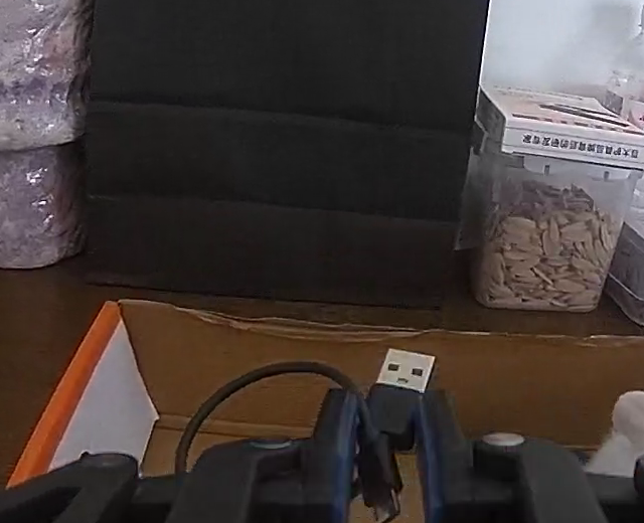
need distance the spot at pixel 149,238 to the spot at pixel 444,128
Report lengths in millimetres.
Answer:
212 mm
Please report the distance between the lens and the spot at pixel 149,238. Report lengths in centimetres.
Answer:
50.7 cm
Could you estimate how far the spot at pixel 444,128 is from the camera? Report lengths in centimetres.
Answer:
47.4 cm
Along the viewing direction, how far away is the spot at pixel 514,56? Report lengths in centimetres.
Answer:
57.3 cm
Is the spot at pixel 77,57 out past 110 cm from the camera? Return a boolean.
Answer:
False
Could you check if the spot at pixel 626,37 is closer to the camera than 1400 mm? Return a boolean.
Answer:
True
